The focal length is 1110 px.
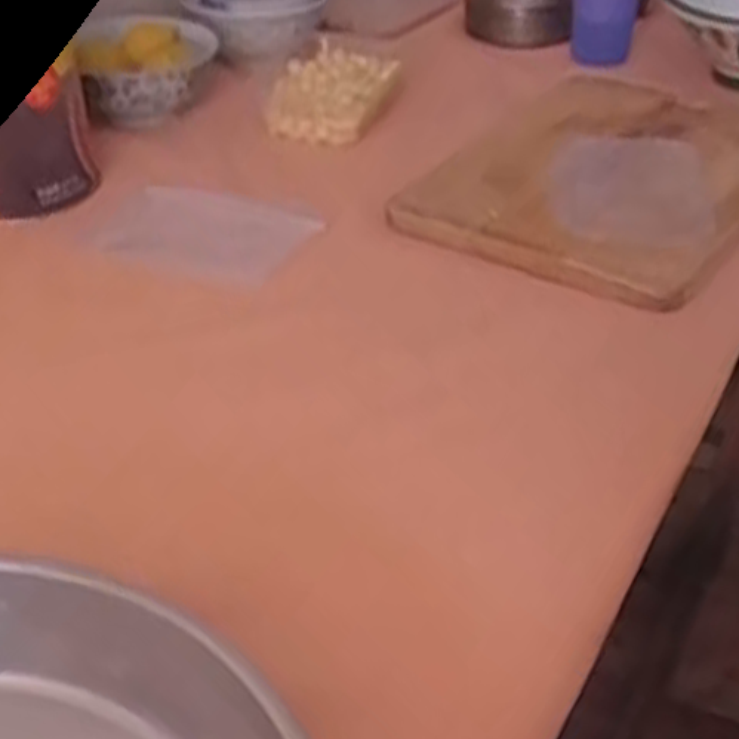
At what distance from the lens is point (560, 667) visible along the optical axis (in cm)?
49.7

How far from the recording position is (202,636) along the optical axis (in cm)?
43.4

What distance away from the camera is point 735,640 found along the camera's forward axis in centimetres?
137.4

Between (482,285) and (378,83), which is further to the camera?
(378,83)

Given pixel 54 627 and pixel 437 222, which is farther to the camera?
pixel 437 222

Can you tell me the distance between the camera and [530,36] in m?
1.122

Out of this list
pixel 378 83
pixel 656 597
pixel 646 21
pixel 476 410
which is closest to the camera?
pixel 476 410

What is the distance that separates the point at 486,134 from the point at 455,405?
340mm

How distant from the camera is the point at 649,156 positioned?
0.829 metres

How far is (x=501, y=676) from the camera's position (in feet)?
1.624

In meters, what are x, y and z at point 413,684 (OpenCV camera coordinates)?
(0.020, 0.141, 0.487)

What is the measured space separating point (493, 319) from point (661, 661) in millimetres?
771

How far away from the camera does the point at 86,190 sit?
869 mm

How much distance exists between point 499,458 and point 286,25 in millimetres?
600

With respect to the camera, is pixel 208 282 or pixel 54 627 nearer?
pixel 54 627

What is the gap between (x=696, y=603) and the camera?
1372 mm

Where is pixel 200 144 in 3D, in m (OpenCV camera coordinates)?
(-0.136, -0.182, 0.918)

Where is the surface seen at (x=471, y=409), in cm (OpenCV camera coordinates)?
(5.8, 2.3, 62.6)

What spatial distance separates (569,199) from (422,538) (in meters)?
0.357

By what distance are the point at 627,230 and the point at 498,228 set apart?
8.9 centimetres

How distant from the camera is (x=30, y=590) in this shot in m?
0.466

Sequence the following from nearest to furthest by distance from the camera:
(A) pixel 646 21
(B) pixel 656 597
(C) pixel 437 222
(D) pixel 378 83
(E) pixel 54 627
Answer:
1. (E) pixel 54 627
2. (C) pixel 437 222
3. (D) pixel 378 83
4. (A) pixel 646 21
5. (B) pixel 656 597

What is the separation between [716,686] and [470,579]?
0.899 meters
